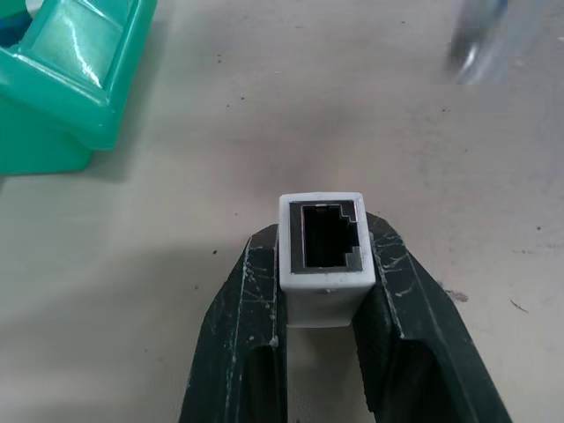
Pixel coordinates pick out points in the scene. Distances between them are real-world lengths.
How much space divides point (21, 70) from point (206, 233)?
2.39 inches

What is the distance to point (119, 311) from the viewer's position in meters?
0.09

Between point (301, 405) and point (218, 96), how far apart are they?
0.345ft

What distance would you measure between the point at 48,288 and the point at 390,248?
0.10 m

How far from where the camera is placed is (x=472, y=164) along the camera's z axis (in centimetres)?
11.1

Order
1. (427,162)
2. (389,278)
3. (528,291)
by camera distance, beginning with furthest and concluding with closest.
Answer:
(427,162) > (528,291) > (389,278)

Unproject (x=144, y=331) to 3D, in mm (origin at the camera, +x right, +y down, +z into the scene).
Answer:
(-35, 31, 90)

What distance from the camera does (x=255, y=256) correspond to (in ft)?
0.25

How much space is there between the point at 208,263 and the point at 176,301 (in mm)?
13

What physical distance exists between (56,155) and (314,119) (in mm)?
85

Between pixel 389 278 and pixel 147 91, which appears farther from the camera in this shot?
pixel 147 91

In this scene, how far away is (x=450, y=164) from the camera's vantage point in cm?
11.1

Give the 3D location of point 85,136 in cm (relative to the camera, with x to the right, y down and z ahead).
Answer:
(-5.5, -2.2, 9.8)

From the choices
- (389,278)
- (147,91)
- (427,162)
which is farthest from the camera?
(147,91)

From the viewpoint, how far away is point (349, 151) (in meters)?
0.12

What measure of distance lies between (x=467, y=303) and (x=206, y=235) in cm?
7.4

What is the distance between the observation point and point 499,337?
86mm

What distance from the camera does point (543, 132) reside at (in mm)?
114

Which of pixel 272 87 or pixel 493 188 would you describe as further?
pixel 272 87

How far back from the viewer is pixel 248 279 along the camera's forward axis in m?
0.07

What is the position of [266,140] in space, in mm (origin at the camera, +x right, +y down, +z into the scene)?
(-5, -25, 118)

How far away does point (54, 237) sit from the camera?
10.8 cm

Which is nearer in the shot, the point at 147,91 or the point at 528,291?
the point at 528,291
